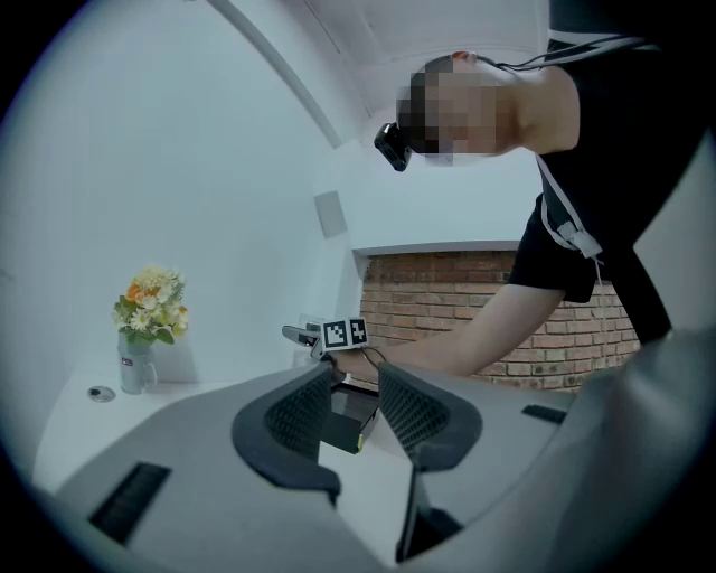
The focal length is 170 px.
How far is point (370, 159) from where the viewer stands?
104.3 centimetres

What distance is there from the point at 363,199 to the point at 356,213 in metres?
0.133

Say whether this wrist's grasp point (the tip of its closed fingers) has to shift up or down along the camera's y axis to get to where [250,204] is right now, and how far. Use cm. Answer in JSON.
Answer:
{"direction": "up", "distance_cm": 34.4}

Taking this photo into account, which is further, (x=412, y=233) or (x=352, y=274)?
(x=352, y=274)

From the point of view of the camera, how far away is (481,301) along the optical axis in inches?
25.61

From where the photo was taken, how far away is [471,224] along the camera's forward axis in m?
0.625

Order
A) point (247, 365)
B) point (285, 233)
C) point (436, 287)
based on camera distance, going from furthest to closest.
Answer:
point (436, 287), point (285, 233), point (247, 365)

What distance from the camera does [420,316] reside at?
75.7 centimetres

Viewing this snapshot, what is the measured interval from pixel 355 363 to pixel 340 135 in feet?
4.144

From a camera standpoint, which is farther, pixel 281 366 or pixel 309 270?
pixel 309 270

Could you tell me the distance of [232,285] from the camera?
18.96 inches

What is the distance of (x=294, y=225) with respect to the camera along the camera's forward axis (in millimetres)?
715

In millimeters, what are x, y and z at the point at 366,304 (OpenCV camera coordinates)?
(49, 111, 899)

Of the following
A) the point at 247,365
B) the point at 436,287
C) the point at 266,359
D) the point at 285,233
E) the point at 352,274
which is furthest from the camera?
the point at 352,274

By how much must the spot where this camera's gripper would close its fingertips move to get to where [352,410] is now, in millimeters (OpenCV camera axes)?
(-18, 259, 252)

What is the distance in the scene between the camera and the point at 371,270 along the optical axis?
949mm

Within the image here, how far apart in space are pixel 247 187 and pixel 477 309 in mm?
1047

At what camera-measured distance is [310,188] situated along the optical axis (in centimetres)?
78.4

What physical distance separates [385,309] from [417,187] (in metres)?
0.670

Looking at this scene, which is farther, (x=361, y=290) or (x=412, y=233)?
(x=361, y=290)

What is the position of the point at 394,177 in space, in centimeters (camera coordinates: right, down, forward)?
(22.0, -63.6, 89.4)

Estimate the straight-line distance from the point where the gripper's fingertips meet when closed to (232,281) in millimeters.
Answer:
563

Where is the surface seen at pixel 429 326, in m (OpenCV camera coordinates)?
(0.327, 0.191, 0.725)

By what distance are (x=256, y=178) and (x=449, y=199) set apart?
0.840 metres

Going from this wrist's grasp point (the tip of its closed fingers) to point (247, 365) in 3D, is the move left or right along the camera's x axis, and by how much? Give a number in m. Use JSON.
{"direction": "left", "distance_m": 0.404}

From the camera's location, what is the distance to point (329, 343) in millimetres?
335

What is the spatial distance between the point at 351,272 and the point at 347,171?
1.789 feet
